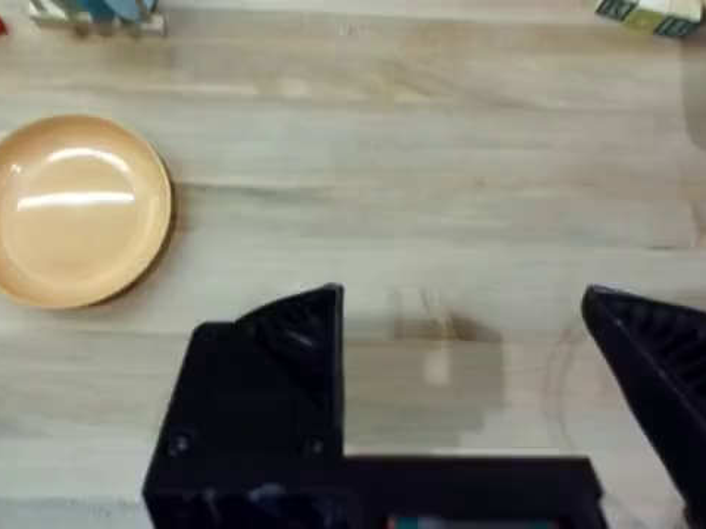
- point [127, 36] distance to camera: 51.7 centimetres
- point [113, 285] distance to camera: 46.0 centimetres
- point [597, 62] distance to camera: 53.7 centimetres
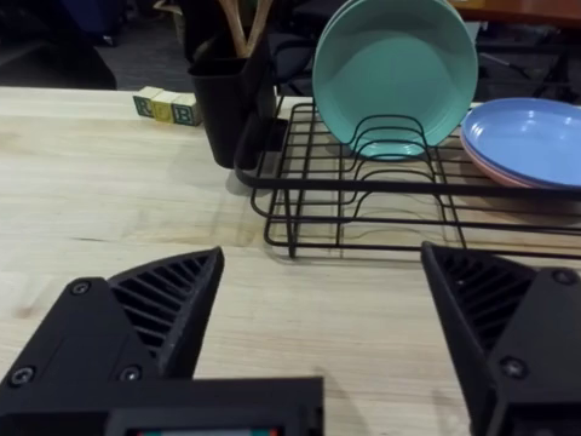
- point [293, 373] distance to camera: 31.6 centimetres
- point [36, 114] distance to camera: 62.4 centimetres
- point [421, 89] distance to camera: 48.5 centimetres
